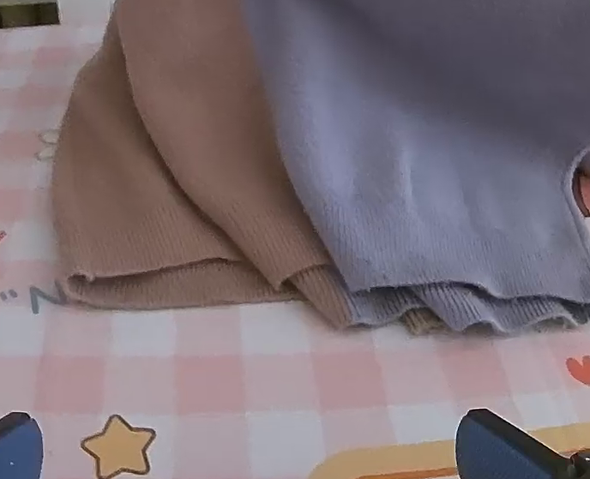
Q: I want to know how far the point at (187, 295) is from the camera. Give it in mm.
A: 257 millimetres
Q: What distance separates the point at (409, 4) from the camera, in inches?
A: 10.2 inches
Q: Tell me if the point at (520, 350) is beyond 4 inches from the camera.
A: yes
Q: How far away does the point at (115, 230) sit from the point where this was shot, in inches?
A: 10.4 inches
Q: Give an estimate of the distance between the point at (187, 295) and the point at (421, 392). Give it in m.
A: 0.101 metres
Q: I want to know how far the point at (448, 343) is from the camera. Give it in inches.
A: 10.1 inches
